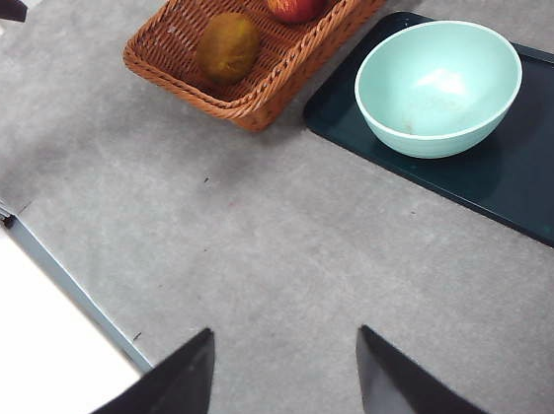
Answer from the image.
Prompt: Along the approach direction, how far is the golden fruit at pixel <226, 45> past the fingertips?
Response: 37 cm.

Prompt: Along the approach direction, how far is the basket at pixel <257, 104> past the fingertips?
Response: 29 cm.

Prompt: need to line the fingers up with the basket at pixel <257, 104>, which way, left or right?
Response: Left.

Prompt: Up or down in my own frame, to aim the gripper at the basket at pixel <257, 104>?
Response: Up.

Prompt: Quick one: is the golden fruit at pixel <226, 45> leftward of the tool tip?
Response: Yes.

